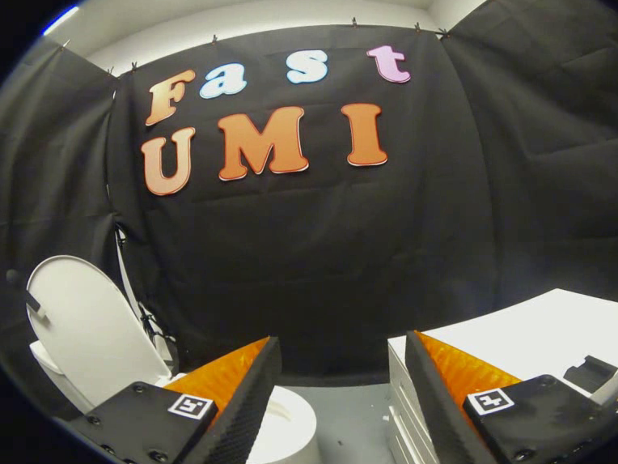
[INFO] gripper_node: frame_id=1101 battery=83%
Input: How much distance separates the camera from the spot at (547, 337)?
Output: About 0.355 metres.
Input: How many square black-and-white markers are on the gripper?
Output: There are two square markers.
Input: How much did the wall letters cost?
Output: Can't tell from the photo
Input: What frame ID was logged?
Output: Frame ID 1101
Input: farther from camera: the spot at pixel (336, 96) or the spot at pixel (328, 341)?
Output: The spot at pixel (328, 341).
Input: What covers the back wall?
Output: Black fabric sheets
